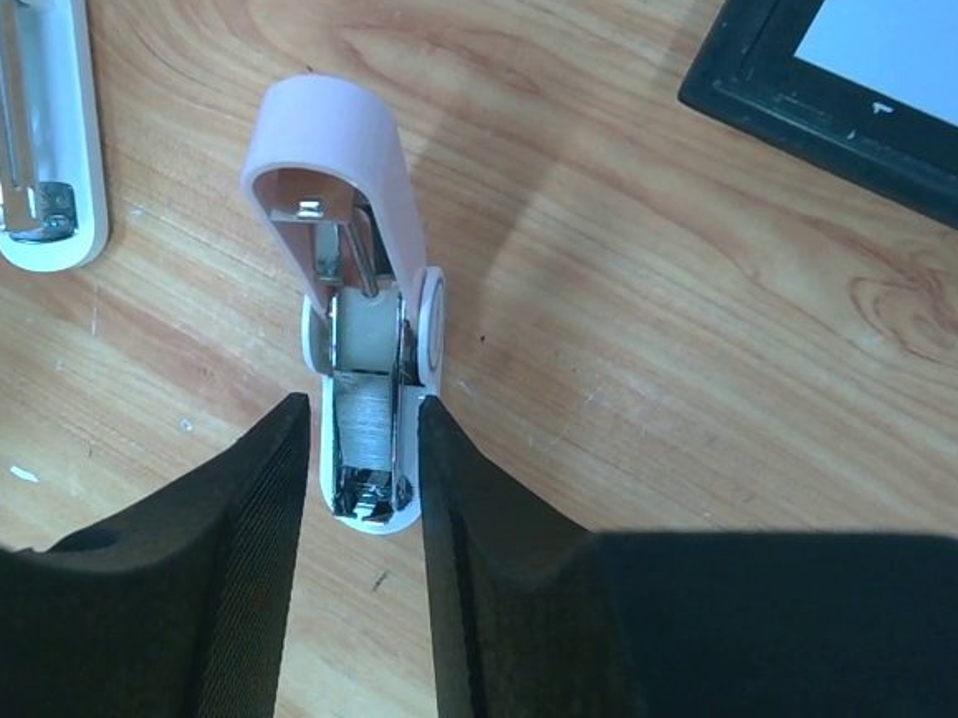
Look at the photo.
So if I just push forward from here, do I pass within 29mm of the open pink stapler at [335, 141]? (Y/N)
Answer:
N
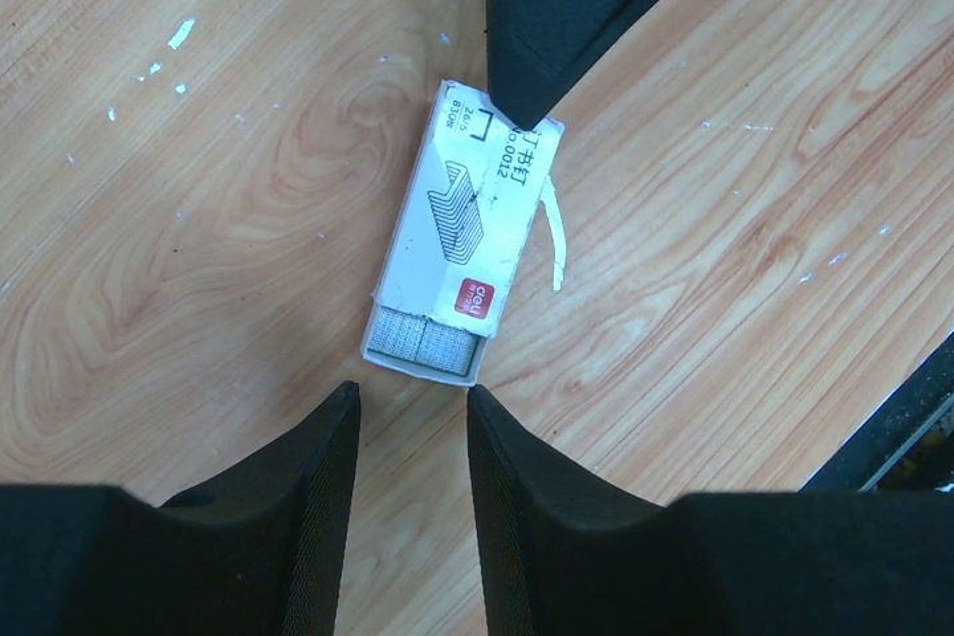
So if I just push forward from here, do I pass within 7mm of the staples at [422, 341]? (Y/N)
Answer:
N
